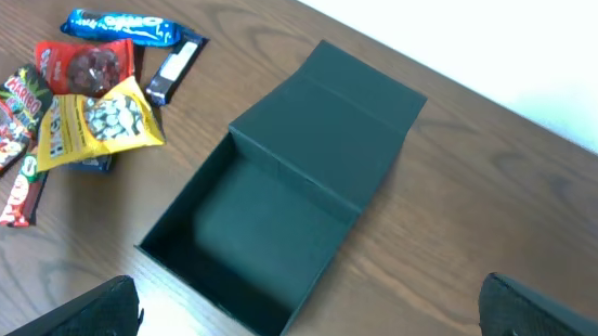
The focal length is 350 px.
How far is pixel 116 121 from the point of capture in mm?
496

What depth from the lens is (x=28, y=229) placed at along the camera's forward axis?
1.600ft

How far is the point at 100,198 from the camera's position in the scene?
0.50 metres

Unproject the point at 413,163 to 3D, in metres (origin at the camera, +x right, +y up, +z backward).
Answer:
(0.172, 0.007, -0.527)

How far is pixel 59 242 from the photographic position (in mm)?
483

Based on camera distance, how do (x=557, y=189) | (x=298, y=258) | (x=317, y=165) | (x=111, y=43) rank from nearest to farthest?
(x=317, y=165), (x=298, y=258), (x=557, y=189), (x=111, y=43)

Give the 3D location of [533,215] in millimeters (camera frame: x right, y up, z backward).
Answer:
(342, -69, -503)

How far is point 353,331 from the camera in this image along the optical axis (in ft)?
1.48

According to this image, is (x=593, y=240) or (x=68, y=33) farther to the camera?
(x=68, y=33)

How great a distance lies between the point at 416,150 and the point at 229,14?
15.37 inches

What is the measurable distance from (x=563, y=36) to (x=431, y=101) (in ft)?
0.60

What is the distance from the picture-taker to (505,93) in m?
0.55

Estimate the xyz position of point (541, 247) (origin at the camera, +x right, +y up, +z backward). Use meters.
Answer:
(0.343, -0.113, -0.488)

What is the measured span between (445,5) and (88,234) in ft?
1.96

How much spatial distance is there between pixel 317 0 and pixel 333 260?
17.38 inches

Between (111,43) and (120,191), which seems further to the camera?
(111,43)

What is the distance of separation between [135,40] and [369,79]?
38.3cm

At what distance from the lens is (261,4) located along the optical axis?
62.0cm

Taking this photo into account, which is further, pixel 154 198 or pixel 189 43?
pixel 189 43

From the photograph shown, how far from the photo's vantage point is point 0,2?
2.011ft

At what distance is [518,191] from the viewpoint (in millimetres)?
515

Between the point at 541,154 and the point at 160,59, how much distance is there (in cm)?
62.1

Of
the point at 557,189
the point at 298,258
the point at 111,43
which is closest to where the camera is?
the point at 298,258
